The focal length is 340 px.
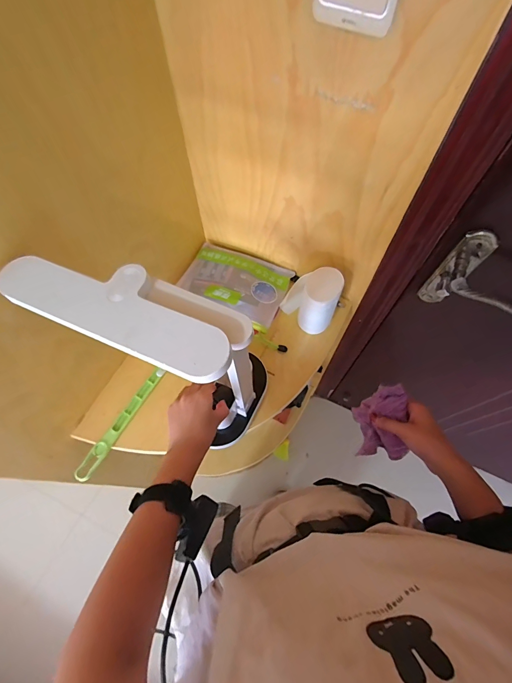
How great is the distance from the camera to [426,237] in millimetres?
569

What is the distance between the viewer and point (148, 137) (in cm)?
51.8

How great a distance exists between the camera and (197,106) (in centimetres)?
51.7

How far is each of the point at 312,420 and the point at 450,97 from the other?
115.9cm

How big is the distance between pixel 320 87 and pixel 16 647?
2162 millimetres

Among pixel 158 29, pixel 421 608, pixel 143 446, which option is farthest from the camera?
pixel 143 446

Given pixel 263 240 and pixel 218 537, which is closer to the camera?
pixel 218 537

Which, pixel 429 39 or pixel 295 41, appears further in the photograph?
pixel 295 41

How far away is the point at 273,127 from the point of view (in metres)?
0.493

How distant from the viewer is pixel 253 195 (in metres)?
0.631

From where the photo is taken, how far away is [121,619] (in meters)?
0.284

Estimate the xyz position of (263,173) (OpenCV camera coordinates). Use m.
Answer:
(0.013, -0.286, 0.577)

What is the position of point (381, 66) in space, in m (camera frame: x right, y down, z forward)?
(0.140, -0.306, 0.371)

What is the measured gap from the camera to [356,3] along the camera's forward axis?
332 mm

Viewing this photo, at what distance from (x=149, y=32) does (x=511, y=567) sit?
68.1 cm

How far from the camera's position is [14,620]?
4.856 feet

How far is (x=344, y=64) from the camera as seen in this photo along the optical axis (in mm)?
387

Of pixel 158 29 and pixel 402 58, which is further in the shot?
pixel 158 29

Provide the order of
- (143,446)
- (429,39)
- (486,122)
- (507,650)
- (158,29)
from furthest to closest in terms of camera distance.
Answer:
(143,446)
(158,29)
(486,122)
(429,39)
(507,650)

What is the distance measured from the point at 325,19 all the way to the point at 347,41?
31 millimetres

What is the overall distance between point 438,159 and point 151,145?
16.74 inches

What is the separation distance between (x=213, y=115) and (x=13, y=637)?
81.05 inches

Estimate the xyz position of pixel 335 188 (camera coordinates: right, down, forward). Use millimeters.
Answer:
(128, -244, 537)
